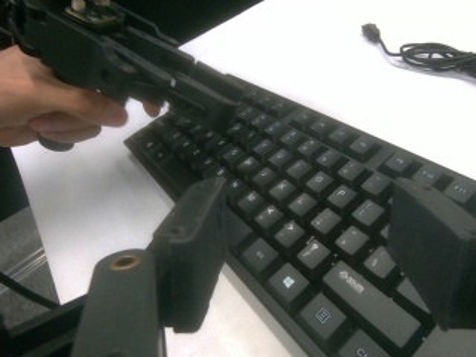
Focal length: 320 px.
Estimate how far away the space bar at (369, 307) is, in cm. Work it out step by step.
Physical size ≈ 4.4 cm
Opposite edges: (328, 274), (409, 339)
Apparent size = √((409 - 328)² + (339 - 274)²) = 104 px
Distance = focal length × physical size / apparent size = 320 × 4.4 / 104 = 13.5 cm
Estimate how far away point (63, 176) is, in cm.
31.3
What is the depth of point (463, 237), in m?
0.07
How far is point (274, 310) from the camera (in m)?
0.16
